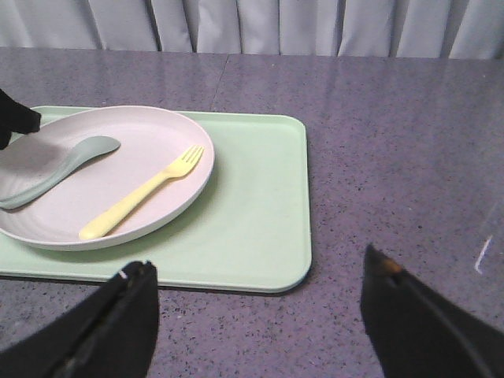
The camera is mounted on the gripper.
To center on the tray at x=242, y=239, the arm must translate left.
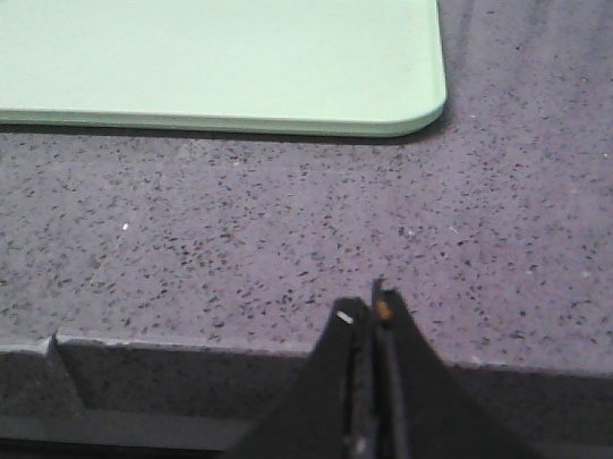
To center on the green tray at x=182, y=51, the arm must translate left.
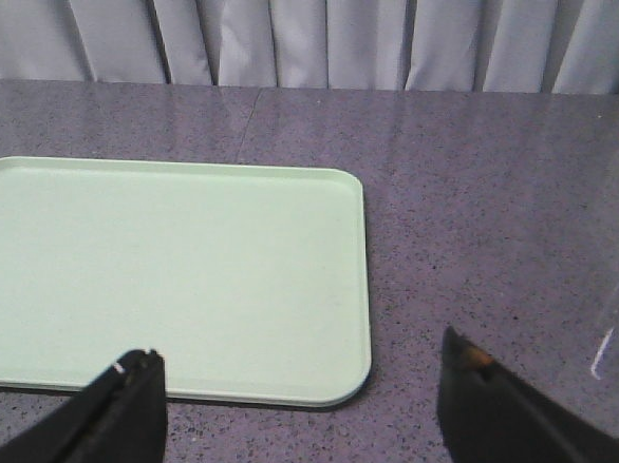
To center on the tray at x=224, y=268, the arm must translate left.
